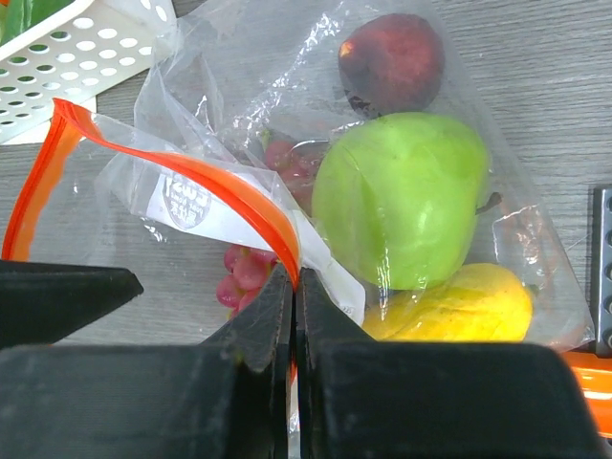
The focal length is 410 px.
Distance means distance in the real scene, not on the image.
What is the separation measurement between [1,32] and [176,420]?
13.26 inches

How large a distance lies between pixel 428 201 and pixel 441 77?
3.89 inches

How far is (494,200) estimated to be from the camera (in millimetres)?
214

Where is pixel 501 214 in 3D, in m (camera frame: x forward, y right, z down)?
(0.214, 0.101, -0.008)

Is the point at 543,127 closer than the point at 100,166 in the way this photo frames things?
Yes

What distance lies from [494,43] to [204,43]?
164 millimetres

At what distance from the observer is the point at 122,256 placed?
287 mm

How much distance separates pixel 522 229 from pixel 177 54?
22.1 cm

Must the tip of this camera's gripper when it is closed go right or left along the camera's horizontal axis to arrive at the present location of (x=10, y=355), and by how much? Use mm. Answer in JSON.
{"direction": "left", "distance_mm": 21}

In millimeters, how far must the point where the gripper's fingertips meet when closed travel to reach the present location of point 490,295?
81

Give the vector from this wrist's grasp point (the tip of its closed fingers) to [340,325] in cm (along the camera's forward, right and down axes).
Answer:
(-5.8, 1.2, 0.4)

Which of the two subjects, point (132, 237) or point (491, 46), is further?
point (132, 237)

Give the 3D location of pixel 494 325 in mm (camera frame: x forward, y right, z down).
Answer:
(166, 76, 39)

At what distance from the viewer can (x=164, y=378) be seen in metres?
0.033

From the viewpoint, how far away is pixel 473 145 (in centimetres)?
16.1

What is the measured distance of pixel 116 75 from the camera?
0.257 m

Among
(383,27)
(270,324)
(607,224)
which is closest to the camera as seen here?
(270,324)

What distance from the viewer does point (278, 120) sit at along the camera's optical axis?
24.1 centimetres

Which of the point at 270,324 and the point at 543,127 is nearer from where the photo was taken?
the point at 270,324

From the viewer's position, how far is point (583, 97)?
0.654 ft

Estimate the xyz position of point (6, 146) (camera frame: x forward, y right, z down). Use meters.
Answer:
(0.310, -0.229, -0.063)

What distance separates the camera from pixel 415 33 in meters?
0.215

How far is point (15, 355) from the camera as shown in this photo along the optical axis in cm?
3.4

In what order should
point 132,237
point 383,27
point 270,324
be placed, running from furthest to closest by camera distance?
point 132,237 → point 383,27 → point 270,324

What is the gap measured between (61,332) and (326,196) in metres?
0.117

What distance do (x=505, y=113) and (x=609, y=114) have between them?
0.046 metres

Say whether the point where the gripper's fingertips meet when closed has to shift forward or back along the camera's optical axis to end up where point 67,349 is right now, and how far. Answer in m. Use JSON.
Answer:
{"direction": "back", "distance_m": 0.115}
